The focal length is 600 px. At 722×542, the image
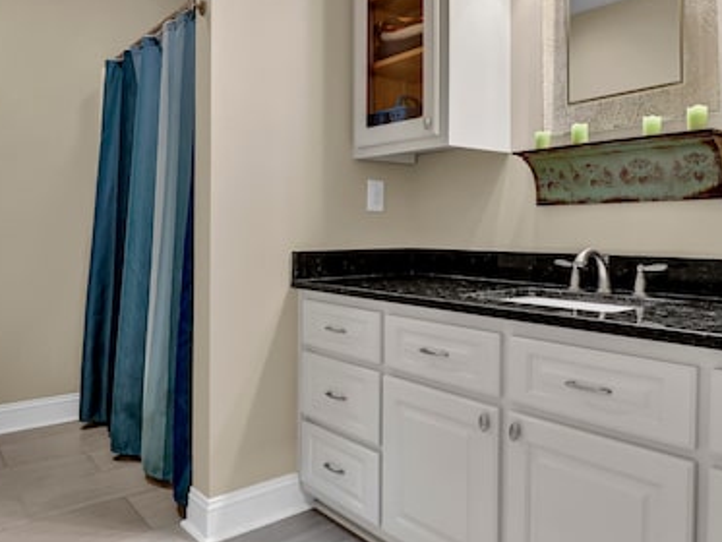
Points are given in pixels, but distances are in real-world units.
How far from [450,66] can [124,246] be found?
1709mm

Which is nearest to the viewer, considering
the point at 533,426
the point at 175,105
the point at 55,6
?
the point at 533,426

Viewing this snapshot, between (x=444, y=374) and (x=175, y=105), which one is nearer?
(x=444, y=374)

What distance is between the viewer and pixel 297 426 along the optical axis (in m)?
2.22

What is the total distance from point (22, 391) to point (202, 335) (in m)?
1.57

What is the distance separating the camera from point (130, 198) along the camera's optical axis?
8.80 ft

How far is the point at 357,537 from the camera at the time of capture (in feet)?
6.67

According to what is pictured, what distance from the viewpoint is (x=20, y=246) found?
2997 millimetres

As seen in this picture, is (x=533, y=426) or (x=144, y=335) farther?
(x=144, y=335)

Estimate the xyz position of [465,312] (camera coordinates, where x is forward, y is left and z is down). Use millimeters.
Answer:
(1536, -267, 102)

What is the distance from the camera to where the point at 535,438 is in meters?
1.39

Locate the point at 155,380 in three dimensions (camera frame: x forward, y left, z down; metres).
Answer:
(2.41, 0.80, 0.42)

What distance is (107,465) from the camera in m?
2.64

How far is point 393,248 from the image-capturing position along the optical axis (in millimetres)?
2440

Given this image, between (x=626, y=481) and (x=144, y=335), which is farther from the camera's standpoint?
(x=144, y=335)

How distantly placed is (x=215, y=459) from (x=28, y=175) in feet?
6.11

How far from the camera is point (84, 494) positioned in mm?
2362

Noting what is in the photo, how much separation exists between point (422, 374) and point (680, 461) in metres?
0.68

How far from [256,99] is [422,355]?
104cm

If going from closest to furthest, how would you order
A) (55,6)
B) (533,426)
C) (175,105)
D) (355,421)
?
(533,426), (355,421), (175,105), (55,6)

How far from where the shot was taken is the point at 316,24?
2.17m

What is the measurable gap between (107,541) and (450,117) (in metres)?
1.75

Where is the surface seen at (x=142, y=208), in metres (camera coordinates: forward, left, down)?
(2.60, 0.94, -0.28)
